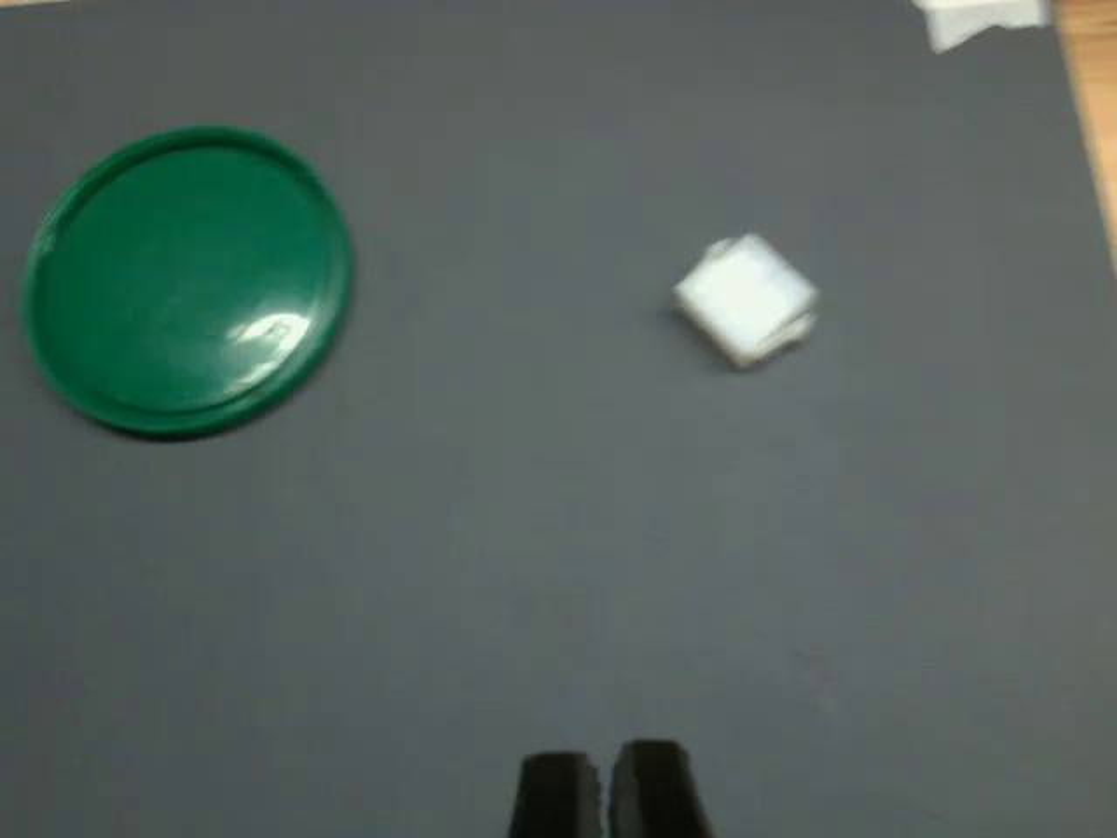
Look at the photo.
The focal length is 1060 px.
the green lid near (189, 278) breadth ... 8.8 cm.
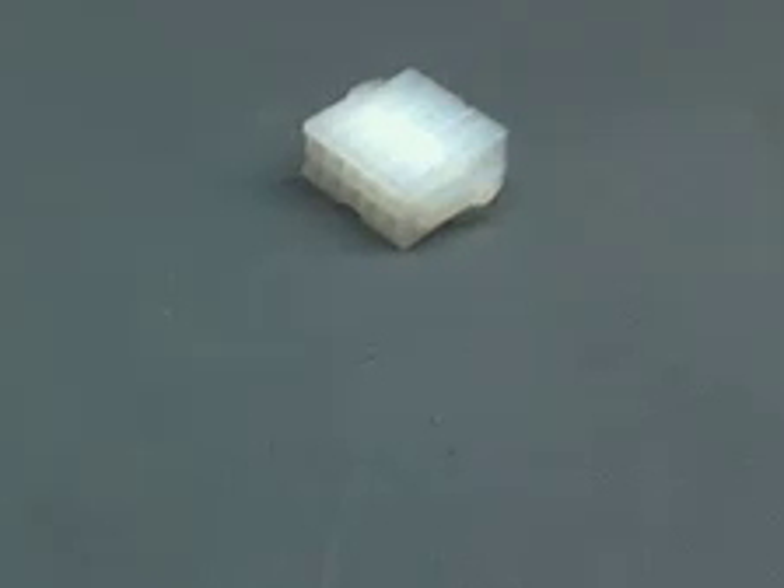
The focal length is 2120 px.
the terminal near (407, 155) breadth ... 3.0 cm.
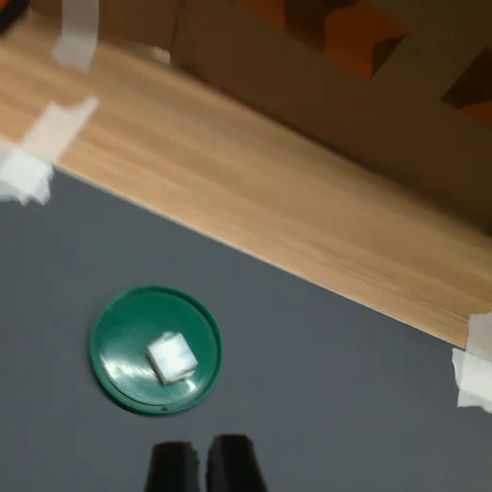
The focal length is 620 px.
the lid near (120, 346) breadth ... 8.8 cm.
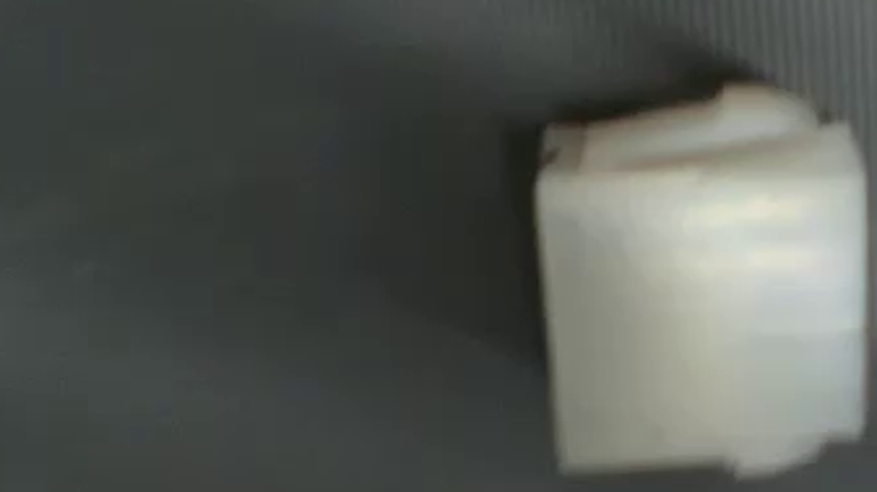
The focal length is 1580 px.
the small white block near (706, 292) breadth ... 2.5 cm.
